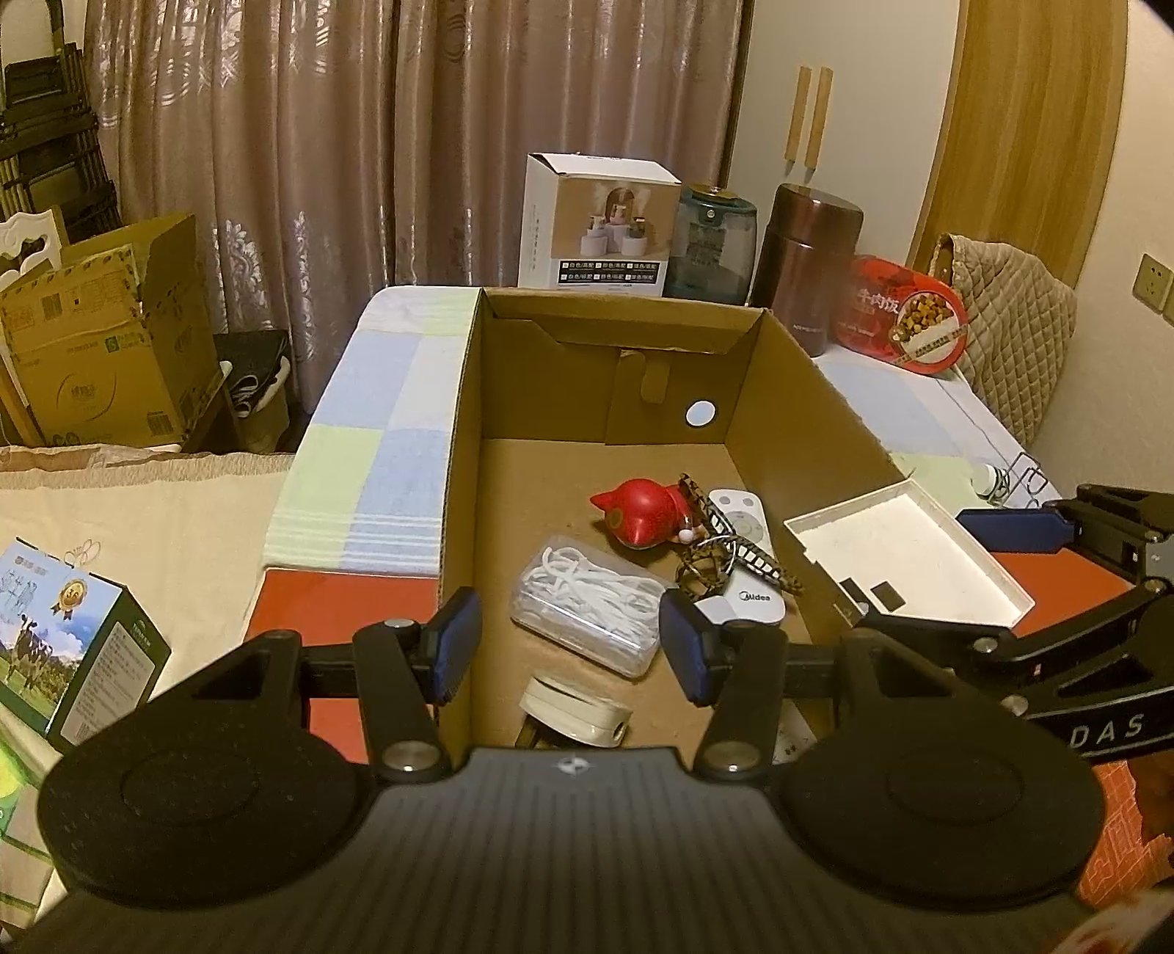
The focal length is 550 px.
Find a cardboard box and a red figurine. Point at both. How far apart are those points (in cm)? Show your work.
Cardboard box: pixel (596, 216), depth ≈ 49.6 cm
Red figurine: pixel (646, 514), depth ≈ 33.5 cm
Offset across the image ≈ 27.4 cm
Depth offset = 49.6 − 33.5 = 16.1 cm
Straight-line distance = √(offset across the image² + depth offset²) = √(27.4² + 16.1²) = 31.8 cm
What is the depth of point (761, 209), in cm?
114.8
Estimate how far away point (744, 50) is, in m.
1.07
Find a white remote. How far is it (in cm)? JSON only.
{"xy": [748, 597], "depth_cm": 31.8}
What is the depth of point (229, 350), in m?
1.33
